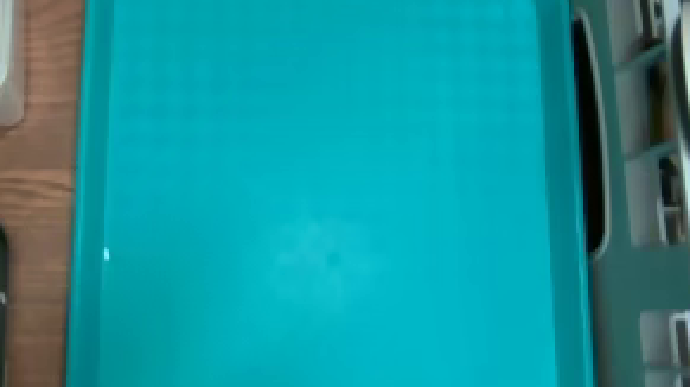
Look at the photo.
What is the true 3D distance from point [243, 29] to point [262, 226]?
[A] 0.080 metres
[B] 0.124 metres
[B]
Let me know the depth of point [46, 167].
[A] 0.827 metres
[B] 0.443 metres
[C] 1.545 metres
[B]
camera to point [243, 29] distance pls
[A] 2.254 metres
[B] 0.476 metres
[C] 1.036 metres
[D] 0.219 metres
[B]
Find out if point [368, 305] is farther than 1.1 metres from the camera
[A] No
[B] Yes
[A]
What depth does the camera see point [129, 373] at?
[A] 0.216 metres
[B] 0.432 metres
[B]
What distance separates point [262, 226] from the camera?
[A] 0.198 metres
[B] 0.699 metres
[C] 0.459 metres
[D] 0.301 metres
[C]
